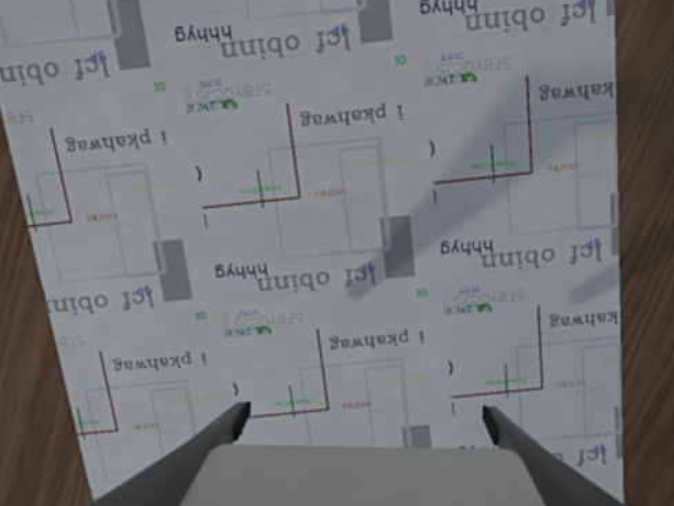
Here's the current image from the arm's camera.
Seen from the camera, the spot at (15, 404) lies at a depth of 21 centimeters.
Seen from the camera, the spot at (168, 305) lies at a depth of 20 centimeters.
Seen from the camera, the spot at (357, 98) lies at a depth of 18 centimeters.
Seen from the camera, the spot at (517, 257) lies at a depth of 18 centimeters.
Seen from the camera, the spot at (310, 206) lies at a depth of 18 centimeters.
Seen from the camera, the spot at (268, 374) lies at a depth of 20 centimeters.
